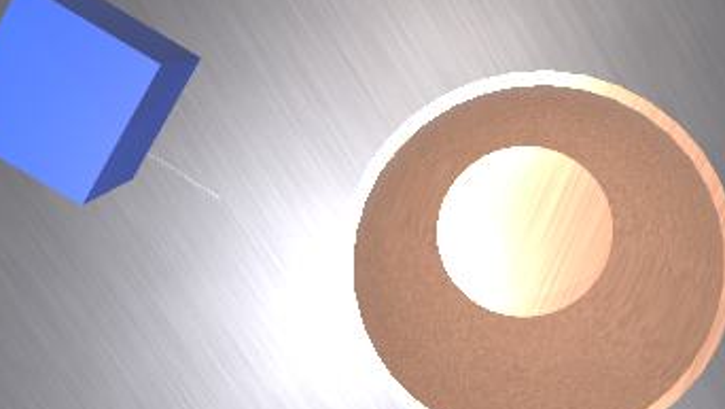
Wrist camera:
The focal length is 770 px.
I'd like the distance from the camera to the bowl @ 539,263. 21 cm
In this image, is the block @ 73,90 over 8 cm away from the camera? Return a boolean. true
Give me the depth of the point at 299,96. 21 cm
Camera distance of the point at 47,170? 19 cm
